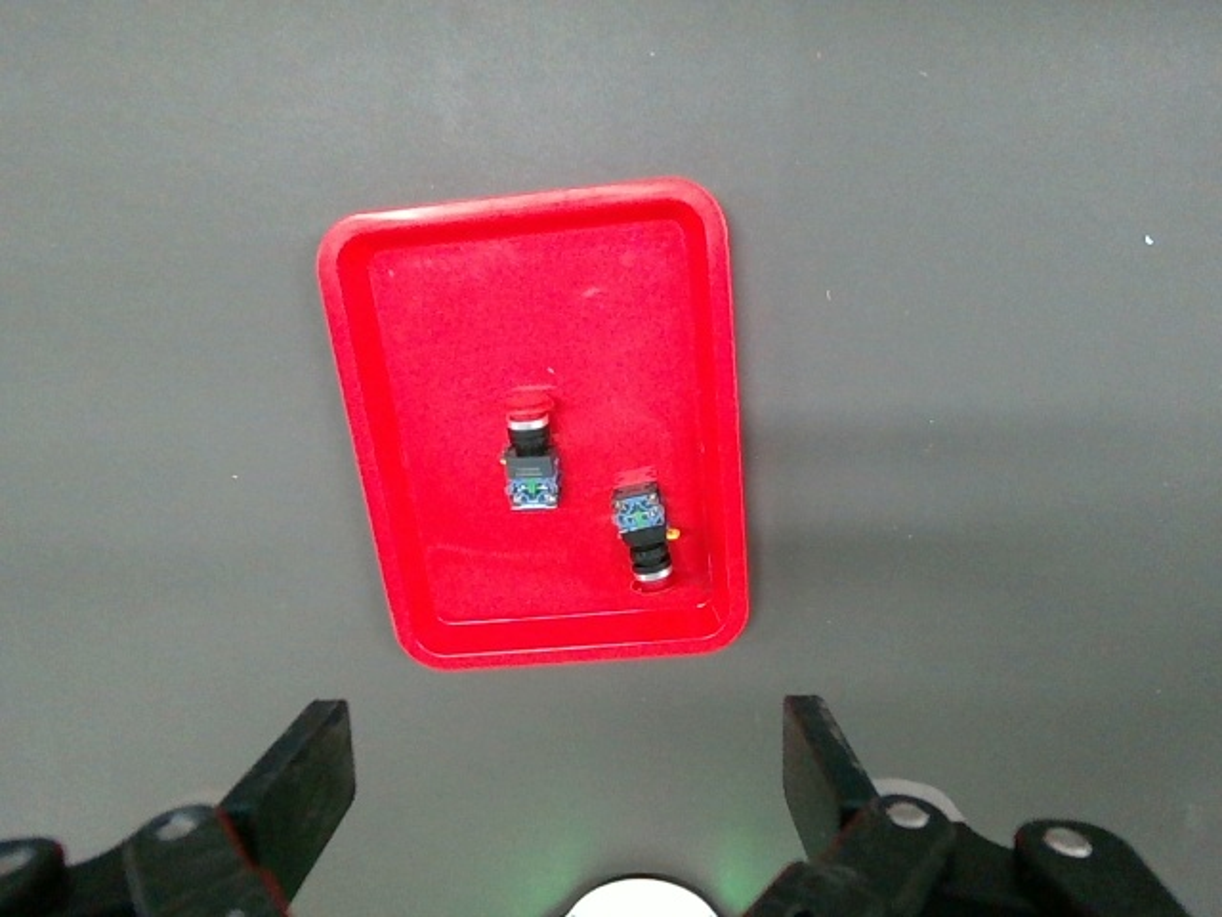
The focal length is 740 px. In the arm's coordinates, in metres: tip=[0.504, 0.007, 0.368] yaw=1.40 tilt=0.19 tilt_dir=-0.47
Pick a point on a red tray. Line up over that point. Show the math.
Red tray: pixel (587, 295)
Where the gripper would land: (631, 411)
Error right in the image ≈ -0.028 m
Error up in the image ≈ 0.081 m
Image right, in the arm's axes = (cos(yaw), sin(yaw)) = (cos(1.40), sin(1.40)) = (0.170, 0.985)
Image up, in the arm's axes = (-sin(yaw), cos(yaw)) = (-0.985, 0.170)
Move = error right * image right + error up * image up = -0.028 * (0.170, 0.985) + 0.081 * (-0.985, 0.170) = (-0.085, -0.014) m
Target = tip + move = (0.504, 0.007) + (-0.085, -0.014) = (0.419, -0.007) m
Length of the move = sqrt((-0.085)^2 + (-0.014)^2) = 0.086 m
Lined up before the move (within 0.02 m)? 0.086 >= 0.02, so no
